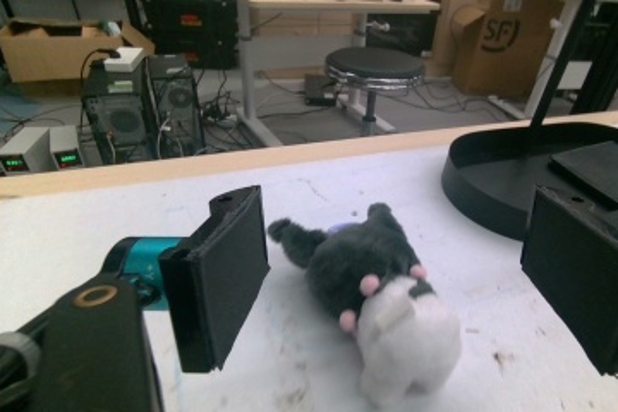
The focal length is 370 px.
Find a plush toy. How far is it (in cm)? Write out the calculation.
Position in the image: (366, 273)
Endpoints: (334, 317), (421, 266)
Apparent size = √((421 - 334)² + (317 - 266)²) = 101 px
Real size ≈ 5.6 cm
Distance = focal length · real size / apparent size = 370 · 5.6 / 101 = 20.5 cm
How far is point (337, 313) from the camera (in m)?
0.204
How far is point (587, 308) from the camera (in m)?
0.080
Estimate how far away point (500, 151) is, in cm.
43.1
